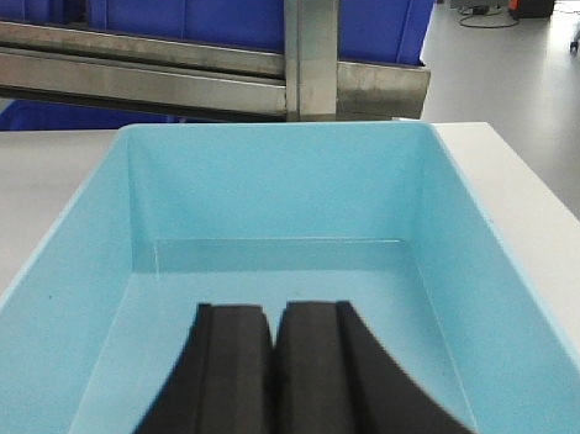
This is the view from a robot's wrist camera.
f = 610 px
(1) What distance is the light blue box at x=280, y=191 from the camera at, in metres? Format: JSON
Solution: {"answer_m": 0.491}
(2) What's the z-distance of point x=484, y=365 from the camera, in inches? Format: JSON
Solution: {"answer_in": 13.3}
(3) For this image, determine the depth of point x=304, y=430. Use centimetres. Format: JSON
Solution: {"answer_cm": 8.1}
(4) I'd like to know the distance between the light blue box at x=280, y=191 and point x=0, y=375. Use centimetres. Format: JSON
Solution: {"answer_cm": 27.0}
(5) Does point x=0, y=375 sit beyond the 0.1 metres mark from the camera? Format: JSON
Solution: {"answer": true}
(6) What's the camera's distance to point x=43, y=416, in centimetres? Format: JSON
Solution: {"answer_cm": 30.5}
